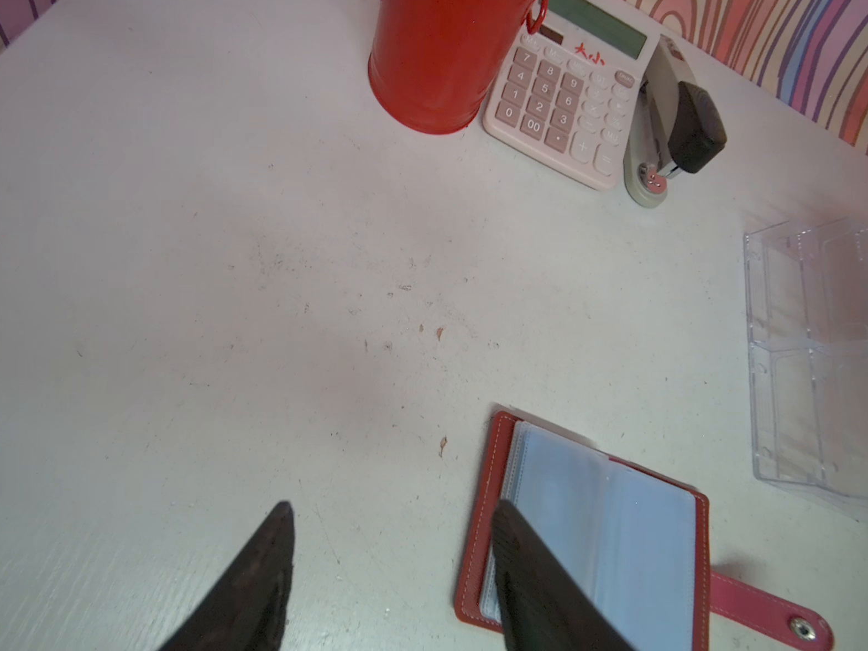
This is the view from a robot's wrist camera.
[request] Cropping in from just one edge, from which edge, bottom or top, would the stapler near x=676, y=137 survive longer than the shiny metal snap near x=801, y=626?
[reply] bottom
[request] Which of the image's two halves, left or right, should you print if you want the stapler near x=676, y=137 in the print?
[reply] right
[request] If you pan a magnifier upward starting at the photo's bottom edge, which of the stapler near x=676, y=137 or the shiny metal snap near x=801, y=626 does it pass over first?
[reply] the shiny metal snap
